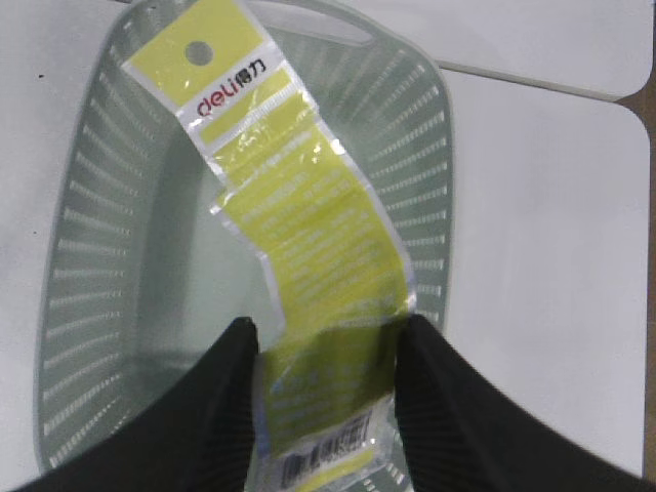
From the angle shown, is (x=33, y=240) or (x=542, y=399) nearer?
(x=33, y=240)

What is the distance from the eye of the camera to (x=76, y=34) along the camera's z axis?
28.0 centimetres

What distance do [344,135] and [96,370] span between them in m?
0.181

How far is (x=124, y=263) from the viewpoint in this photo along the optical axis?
10.34 inches

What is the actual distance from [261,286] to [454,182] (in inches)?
4.99

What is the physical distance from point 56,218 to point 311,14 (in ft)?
0.426

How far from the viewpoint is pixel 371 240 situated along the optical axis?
0.400 ft

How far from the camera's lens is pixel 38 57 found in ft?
0.901

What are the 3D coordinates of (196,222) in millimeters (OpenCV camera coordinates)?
(-75, -2, 282)

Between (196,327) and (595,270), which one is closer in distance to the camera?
(196,327)

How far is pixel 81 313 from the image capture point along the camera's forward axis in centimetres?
21.9

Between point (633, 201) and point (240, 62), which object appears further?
point (633, 201)

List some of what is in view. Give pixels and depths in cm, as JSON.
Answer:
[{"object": "waste paper", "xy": [297, 236], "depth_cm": 12.3}]

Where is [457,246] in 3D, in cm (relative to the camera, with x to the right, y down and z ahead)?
(8.0, 1.2, 31.3)

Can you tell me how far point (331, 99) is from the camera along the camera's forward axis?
28.0cm

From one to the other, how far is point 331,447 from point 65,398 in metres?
0.139

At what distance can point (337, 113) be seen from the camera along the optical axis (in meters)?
0.290

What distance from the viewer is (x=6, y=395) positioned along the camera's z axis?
0.846ft
